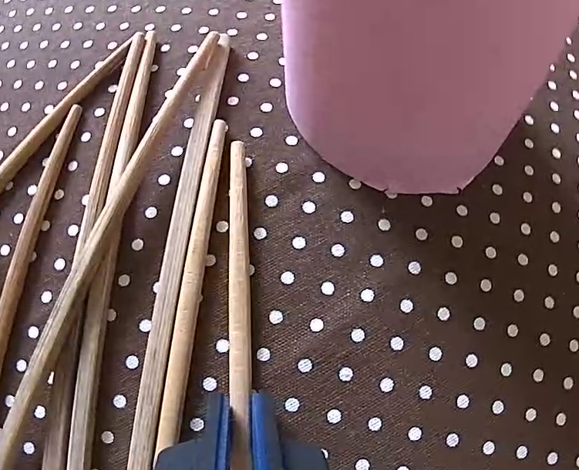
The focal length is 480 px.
- In this picture, how far from the camera is the point at (284, 146), in centimetres?
- Seen from the camera, the point at (284, 146) lies at a depth of 14.3 cm.
- Which of these is closer to the viewer: the point at (446, 18) or the point at (456, 313)?
- Out of the point at (446, 18) and the point at (456, 313), closest to the camera is the point at (446, 18).
- Less than 20 cm from the camera: is that where the point at (115, 145) is? Yes or no?
- Yes
- What's the camera depth reading for the point at (446, 41), in centimetres?
- The depth of the point at (446, 41) is 8.2 cm.
- How long would a straight line from the point at (153, 186) to the point at (446, 18) be, in centimetres?
- The distance from the point at (153, 186) to the point at (446, 18) is 9.6 cm.
- Q: distance between the point at (446, 41) and the point at (456, 313), in centimetres?
- From the point at (446, 41) to the point at (456, 313) it is 7.3 cm.
- I'm checking: the point at (153, 186) further than 9 cm from the camera? Yes or no?
- Yes
- Give the depth of the point at (525, 45) relative to the camera. I need it in centimetres.
- The distance between the lens and the point at (525, 45) is 8.1 cm.
